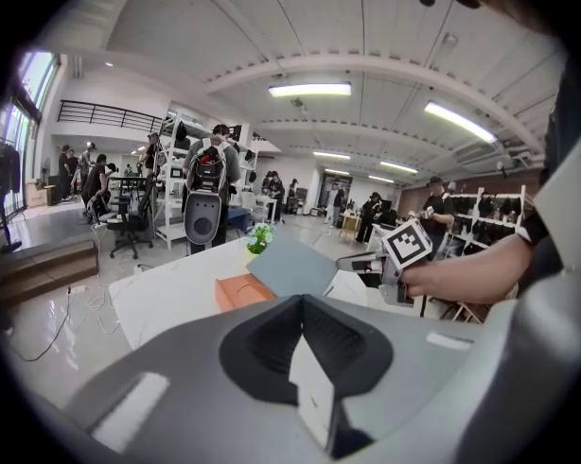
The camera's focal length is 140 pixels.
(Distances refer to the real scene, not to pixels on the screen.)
The spot at pixel [328, 186] and the spot at pixel [414, 159] are 3.1 m apart.
Of the two, the spot at pixel [414, 159] and the spot at pixel [210, 157], the one nearest the camera is the spot at pixel [210, 157].
Of the spot at pixel [345, 144] and the spot at pixel [306, 194], the lower depth value goes to the spot at pixel [345, 144].
The straight-line distance between the spot at pixel [345, 144] and the spot at pixel [323, 145] is 0.8 m.
Comparing how far the spot at pixel [323, 145] and the spot at pixel [328, 186] are from the camera, the farther is the spot at pixel [328, 186].
Measured point to point, the spot at pixel [210, 157] and the spot at pixel [306, 194] are 4.4 m apart.
Along the camera's viewing axis, the spot at pixel [204, 305] is 0.3 m out.
